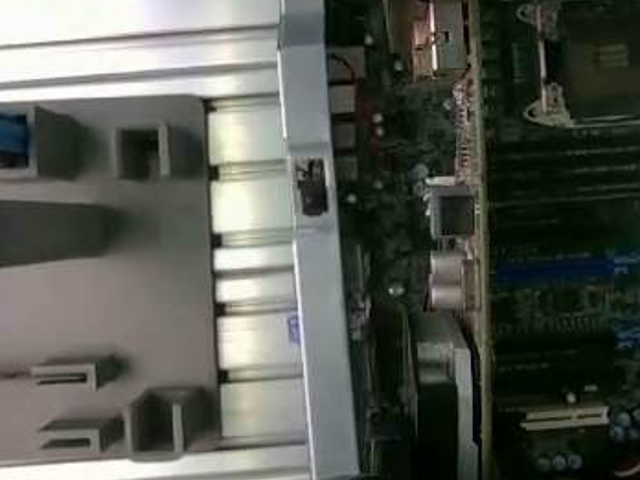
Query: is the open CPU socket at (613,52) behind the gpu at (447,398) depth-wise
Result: Yes.
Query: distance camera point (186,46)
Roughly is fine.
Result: Approx. 17 inches.
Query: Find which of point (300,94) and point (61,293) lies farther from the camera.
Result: Point (61,293).
